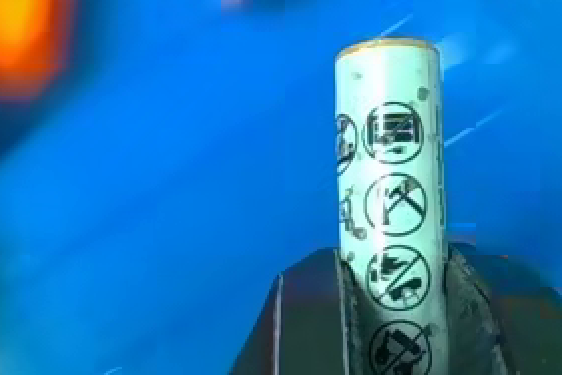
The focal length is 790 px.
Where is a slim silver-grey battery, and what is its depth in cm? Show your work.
Pixel: (393, 248)
Edges: (339, 236), (442, 233)
Size in the image = √((442 - 339)² + (236 - 233)²) = 103 px
Physical size ≈ 1.2 cm
Distance from the camera = focal length · physical size / size in the image = 790 · 1.2 / 103 = 9.2 cm
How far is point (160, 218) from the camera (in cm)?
15.7
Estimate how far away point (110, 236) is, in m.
0.155
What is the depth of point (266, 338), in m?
0.077
